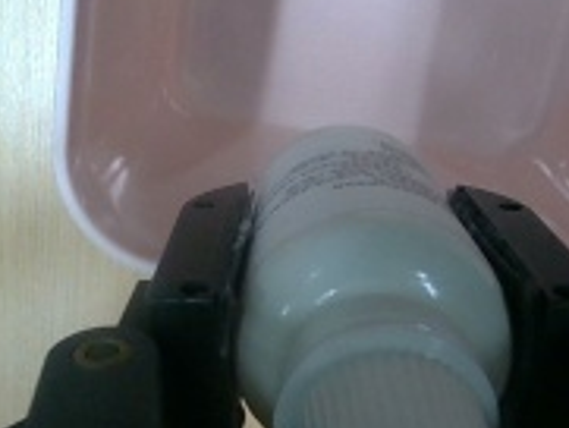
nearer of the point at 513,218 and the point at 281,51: point at 513,218
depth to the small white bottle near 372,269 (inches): 3
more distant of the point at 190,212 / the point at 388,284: point at 190,212
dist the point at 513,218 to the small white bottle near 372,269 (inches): 1
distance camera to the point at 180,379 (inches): 3
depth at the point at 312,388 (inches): 3
